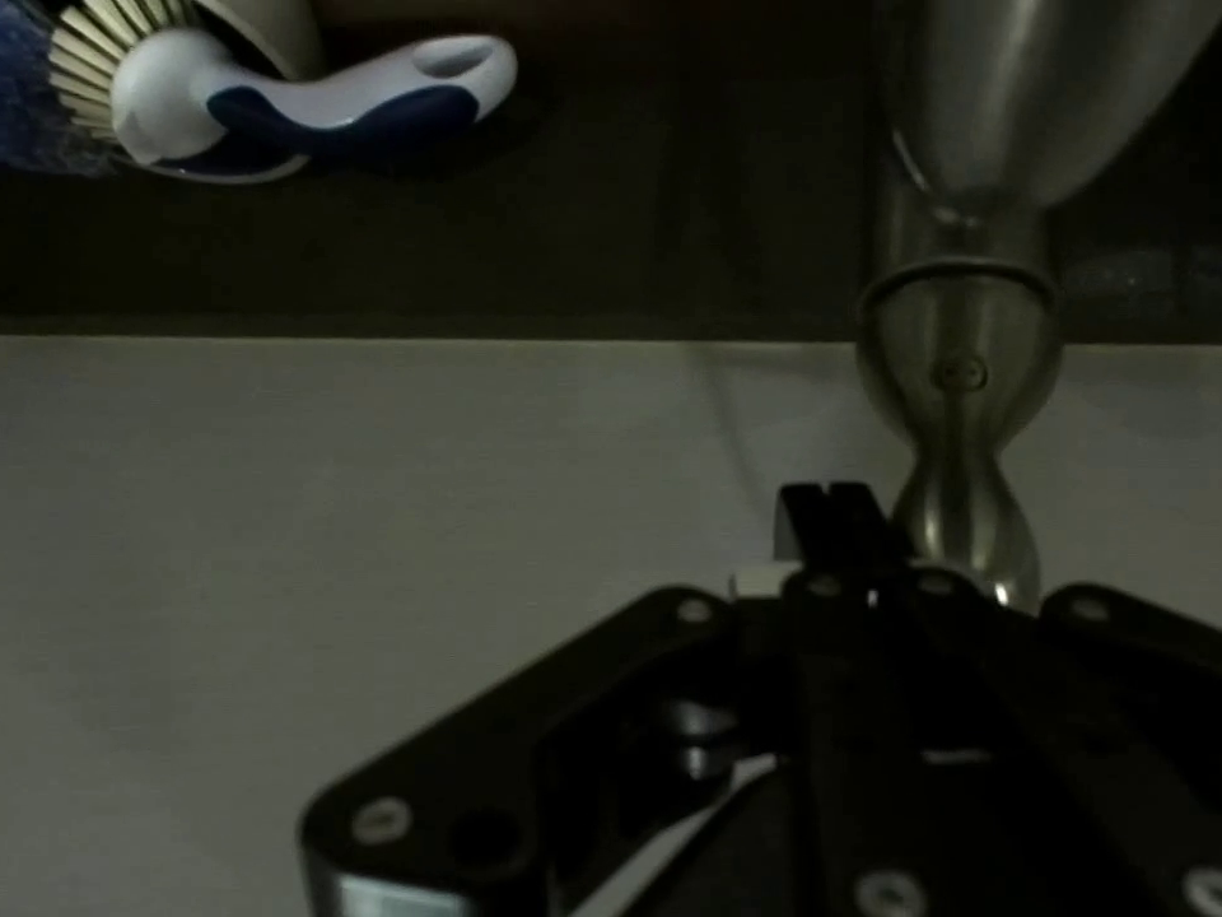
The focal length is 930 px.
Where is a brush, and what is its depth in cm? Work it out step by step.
Position in the image: (153, 84)
Edges: (51, 83), (513, 83)
Size in the image = 513 − 51 = 462 px
Real size ≈ 15.7 cm
Distance = focal length × real size / size in the image = 930 × 15.7 / 462 = 31.6 cm
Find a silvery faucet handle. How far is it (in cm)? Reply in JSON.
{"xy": [956, 335], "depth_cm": 21.4}
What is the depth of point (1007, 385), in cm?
20.7
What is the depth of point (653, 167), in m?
0.367
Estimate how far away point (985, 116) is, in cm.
10.7
